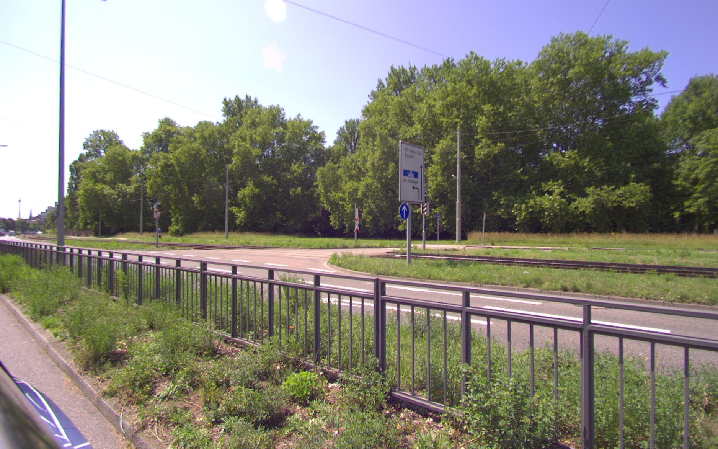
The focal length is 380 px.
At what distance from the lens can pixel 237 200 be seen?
215 feet

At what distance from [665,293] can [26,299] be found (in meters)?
13.0

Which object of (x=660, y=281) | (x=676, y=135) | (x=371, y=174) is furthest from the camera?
(x=676, y=135)

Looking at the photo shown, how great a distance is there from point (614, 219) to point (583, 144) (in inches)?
324

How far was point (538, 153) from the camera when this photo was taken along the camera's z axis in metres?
43.7

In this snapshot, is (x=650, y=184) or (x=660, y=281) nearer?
(x=660, y=281)

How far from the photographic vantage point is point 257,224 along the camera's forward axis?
63372 millimetres

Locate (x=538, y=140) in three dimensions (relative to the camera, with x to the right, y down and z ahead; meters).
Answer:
(20.59, -9.39, 44.10)

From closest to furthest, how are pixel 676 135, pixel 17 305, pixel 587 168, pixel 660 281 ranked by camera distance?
pixel 17 305, pixel 660 281, pixel 587 168, pixel 676 135

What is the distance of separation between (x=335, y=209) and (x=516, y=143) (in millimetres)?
25050

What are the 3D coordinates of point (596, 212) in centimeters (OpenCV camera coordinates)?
(2326, -115, 3773)

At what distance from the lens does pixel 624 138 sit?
134ft

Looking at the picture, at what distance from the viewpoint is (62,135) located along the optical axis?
1126cm

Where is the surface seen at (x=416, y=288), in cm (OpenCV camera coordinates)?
(163, 178, 1089)

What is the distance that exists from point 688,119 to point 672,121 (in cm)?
300

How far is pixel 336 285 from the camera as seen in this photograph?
37.2 feet

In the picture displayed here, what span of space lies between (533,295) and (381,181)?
3865 centimetres

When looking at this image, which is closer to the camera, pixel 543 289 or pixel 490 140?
pixel 543 289

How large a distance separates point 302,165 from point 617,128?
43856 mm

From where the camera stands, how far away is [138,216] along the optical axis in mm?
78606

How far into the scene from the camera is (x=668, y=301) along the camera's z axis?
323 inches

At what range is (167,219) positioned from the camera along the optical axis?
259ft

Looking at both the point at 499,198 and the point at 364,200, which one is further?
the point at 364,200
